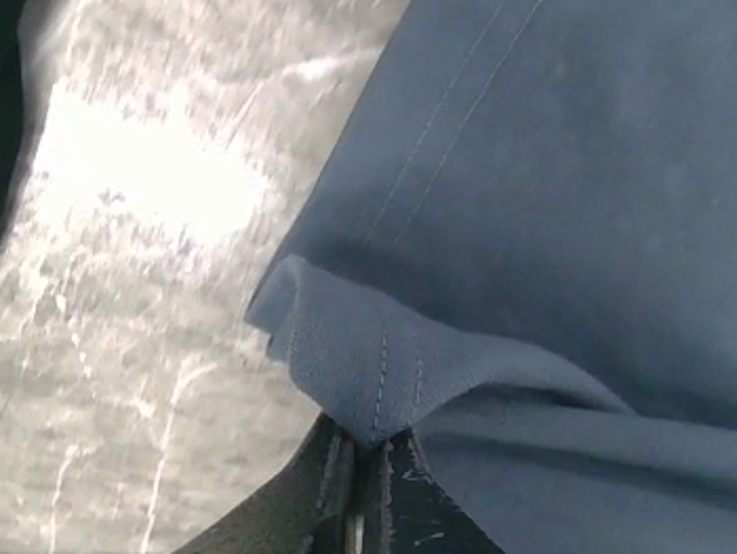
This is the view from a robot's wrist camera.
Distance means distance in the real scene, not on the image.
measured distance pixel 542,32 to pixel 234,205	7.3 centimetres
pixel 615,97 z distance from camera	17.5 centimetres
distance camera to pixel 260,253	18.0 centimetres
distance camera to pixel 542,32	17.0 centimetres
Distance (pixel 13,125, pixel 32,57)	1.4 centimetres
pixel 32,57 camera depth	16.6 centimetres
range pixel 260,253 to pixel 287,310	1.4 centimetres
